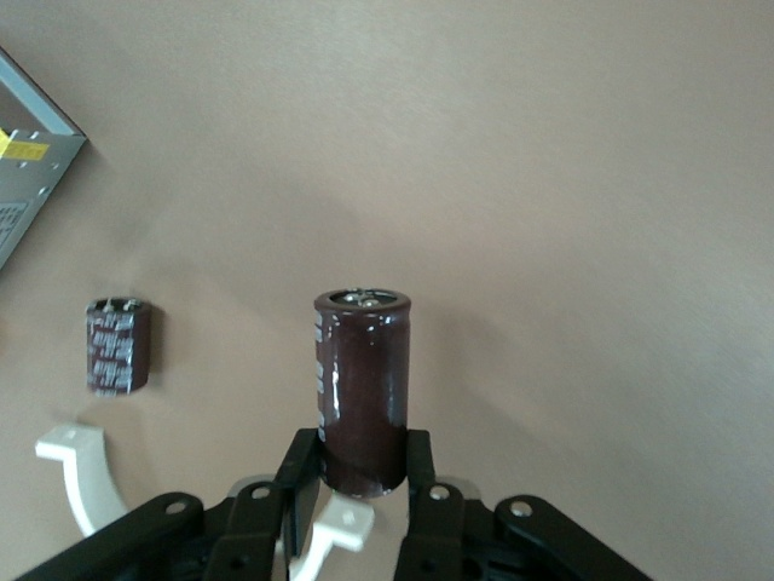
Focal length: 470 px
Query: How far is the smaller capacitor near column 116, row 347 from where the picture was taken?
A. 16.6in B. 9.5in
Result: B
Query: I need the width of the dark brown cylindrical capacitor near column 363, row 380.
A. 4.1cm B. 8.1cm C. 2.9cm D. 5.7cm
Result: C
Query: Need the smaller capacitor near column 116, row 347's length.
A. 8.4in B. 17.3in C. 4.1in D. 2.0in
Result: D
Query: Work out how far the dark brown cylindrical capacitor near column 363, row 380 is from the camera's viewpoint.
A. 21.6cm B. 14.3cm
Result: B
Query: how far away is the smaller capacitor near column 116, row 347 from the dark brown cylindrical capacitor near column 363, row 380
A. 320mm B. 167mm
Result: B
